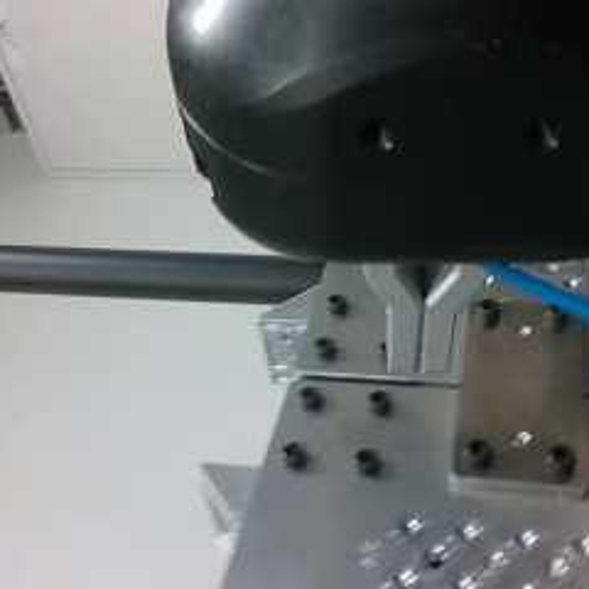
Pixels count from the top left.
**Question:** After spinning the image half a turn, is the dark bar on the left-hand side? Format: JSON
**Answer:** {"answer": "no"}

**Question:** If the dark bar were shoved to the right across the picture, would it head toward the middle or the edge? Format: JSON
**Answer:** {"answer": "the middle"}

